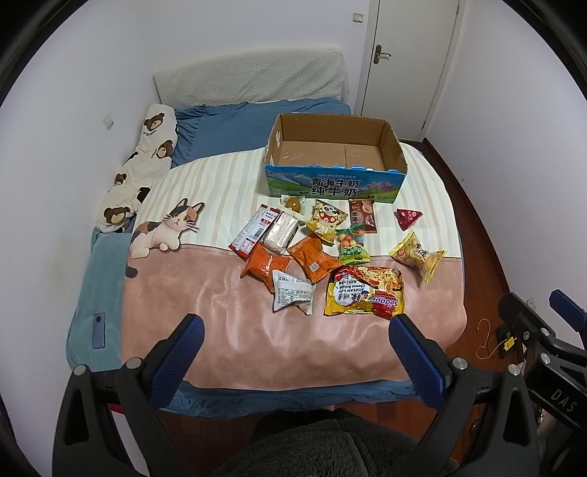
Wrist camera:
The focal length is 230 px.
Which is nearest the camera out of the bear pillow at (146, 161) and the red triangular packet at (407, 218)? The red triangular packet.
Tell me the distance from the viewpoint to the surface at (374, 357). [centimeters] 39.9 cm.
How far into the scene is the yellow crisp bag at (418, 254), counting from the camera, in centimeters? 41.6 cm.
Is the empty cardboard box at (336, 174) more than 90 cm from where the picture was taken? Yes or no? No.
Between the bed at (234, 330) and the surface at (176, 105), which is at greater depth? The surface at (176, 105).
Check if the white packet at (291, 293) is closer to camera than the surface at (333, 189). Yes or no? Yes.
